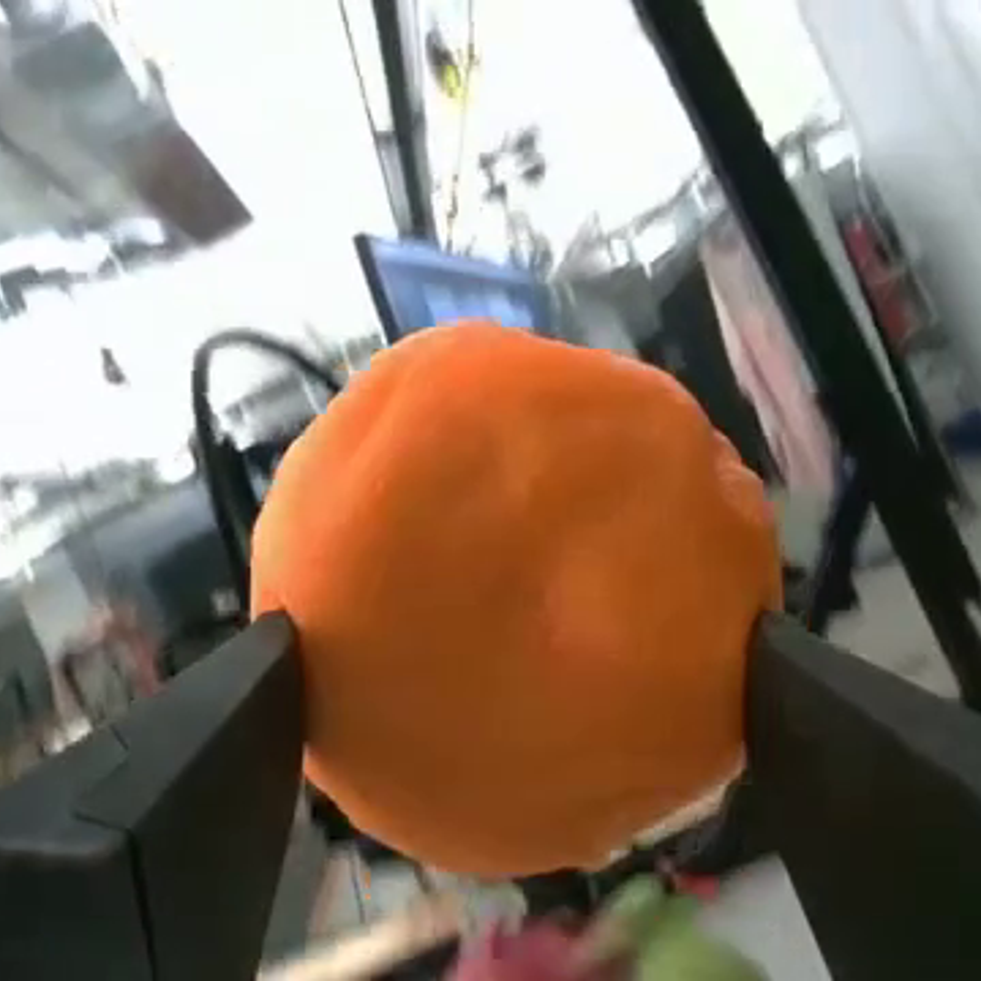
[request] teleop here, will the orange fit between the pads at 100mm open? Write 1 for yes and 0 for no.
[reply] 1
[request] Looking at this photo, what's the depth of the orange in mm?
[reply] 99mm
